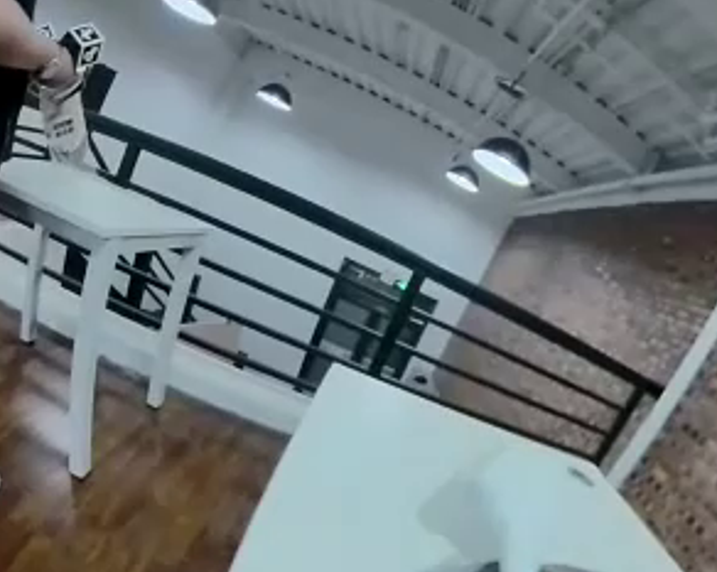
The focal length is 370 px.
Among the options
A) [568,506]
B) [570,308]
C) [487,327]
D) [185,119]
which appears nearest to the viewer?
[568,506]

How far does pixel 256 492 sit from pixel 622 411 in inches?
72.20

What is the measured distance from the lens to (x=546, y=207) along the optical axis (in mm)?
4787

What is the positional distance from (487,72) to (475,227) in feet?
8.964

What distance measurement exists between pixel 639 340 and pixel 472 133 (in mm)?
3656

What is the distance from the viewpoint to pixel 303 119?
5.941 m

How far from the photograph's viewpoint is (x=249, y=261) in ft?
19.254

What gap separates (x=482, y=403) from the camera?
3.808 m

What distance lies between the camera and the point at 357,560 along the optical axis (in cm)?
24.6

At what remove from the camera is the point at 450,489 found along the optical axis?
0.388 meters

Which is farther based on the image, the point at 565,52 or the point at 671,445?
the point at 565,52

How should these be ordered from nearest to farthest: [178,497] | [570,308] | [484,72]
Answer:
[178,497], [570,308], [484,72]

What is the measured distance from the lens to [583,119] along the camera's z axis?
2798 mm

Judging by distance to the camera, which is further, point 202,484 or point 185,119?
point 185,119

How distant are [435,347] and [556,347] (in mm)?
3562

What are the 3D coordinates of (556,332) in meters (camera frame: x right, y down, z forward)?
(0.905, 0.190, 1.545)

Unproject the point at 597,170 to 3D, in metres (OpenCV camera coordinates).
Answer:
(2.844, -1.622, 4.054)

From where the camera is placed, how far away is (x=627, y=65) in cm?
211.0

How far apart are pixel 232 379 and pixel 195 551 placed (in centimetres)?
85.3

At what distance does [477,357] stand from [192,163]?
403.3 centimetres

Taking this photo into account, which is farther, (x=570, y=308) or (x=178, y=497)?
(x=570, y=308)

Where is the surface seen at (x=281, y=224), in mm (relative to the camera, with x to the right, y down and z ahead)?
(-1174, -932, 5981)

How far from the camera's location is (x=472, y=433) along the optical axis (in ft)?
1.881
